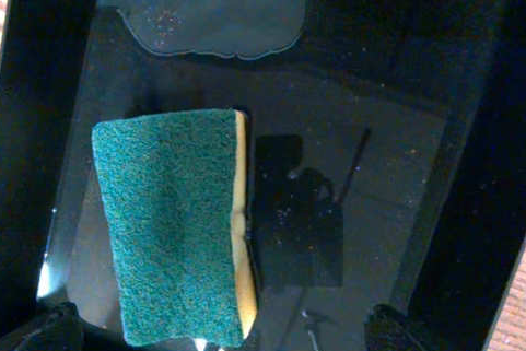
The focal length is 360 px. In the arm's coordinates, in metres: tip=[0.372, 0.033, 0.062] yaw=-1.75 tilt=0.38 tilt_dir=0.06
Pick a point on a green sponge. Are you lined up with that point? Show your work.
Green sponge: pixel (168, 154)
Where the gripper would land: (230, 278)
Offset right in the picture ≈ -0.024 m
Offset up in the picture ≈ 0.047 m
Picture right, in the arm's axes = (cos(yaw), sin(yaw)) = (cos(-1.75), sin(-1.75)) = (-0.178, -0.984)
Picture up, in the arm's axes = (-sin(yaw), cos(yaw)) = (0.984, -0.178)
Move = offset right · picture right + offset up · picture up = -0.024 · (-0.178, -0.984) + 0.047 · (0.984, -0.178) = (0.051, 0.015) m
Goal = tip + move = (0.372, 0.033) + (0.051, 0.015) = (0.423, 0.048) m
Length of the move = √(0.051² + 0.015²) = 0.053 m
Lined up (within 0.02 m)? 0.053 ≥ 0.02, so no
